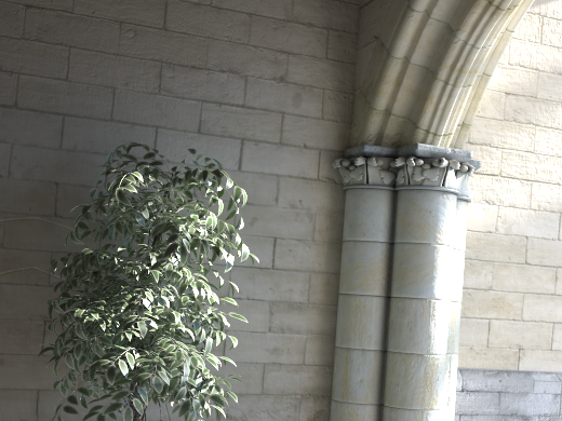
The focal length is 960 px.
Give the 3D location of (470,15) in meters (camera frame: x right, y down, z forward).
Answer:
(0.73, -0.75, 3.72)

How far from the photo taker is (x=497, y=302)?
14.7 ft

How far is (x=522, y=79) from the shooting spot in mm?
4621

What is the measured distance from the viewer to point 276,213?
414 cm

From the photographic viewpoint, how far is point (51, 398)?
3.77 meters

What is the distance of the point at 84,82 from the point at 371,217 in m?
1.29

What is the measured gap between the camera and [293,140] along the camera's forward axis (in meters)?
4.19

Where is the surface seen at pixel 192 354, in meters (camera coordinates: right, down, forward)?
(-0.32, 0.52, 3.47)

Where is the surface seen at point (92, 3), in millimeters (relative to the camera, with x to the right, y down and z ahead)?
(-746, -820, 3937)

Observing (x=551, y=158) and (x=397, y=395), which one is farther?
(x=551, y=158)

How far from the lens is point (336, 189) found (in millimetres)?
4246

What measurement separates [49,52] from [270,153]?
0.98 metres

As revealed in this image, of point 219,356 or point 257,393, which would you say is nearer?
point 219,356

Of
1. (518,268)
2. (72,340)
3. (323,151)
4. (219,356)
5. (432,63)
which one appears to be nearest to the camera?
(72,340)

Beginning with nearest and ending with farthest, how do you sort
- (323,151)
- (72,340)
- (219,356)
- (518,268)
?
(72,340) < (219,356) < (323,151) < (518,268)

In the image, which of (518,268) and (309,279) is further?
(518,268)

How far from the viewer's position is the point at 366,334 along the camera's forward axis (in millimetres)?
4012

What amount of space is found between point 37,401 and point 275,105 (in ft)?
5.14

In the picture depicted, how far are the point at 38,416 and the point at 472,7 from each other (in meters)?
2.31

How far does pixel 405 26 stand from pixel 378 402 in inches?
61.5

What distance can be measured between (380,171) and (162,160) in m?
0.91

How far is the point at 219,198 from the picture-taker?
3777 mm

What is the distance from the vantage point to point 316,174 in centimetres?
422
